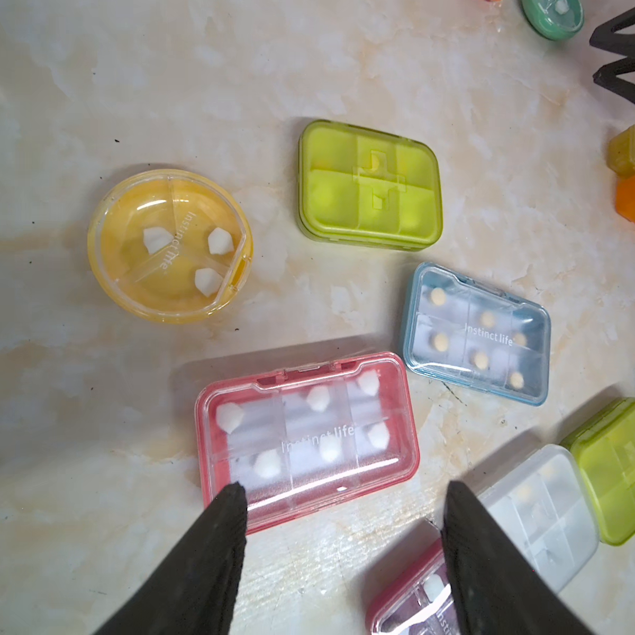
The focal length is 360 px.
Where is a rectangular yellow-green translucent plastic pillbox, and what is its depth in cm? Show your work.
Pixel: (370, 194)
Opposite edges: (364, 245), (377, 131)
Size in the image = sqrt((377 - 364)^2 + (245 - 131)^2) = 115 px
Physical size: about 7.1 cm
Distance = focal length * physical size / size in the image = 360 * 7.1 / 115 = 22.2 cm
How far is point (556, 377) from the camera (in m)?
0.27
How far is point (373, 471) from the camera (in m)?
0.19
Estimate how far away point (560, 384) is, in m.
0.27
